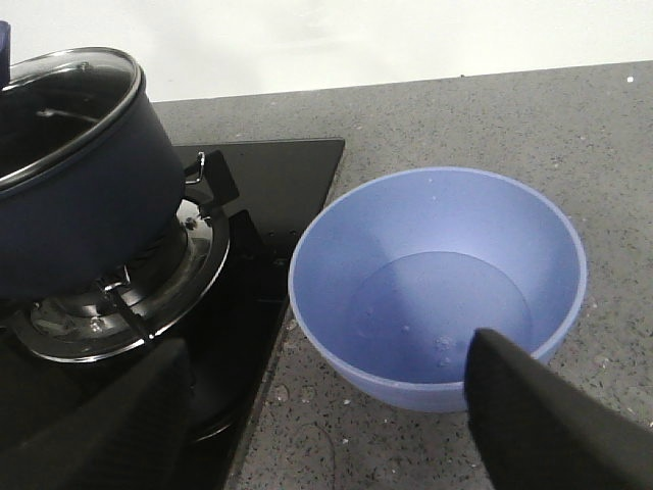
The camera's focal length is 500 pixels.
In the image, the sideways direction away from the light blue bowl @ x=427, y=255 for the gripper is left.
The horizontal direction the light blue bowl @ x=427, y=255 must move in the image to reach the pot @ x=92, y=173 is left.
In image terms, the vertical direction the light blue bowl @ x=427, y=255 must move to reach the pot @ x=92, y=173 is up.
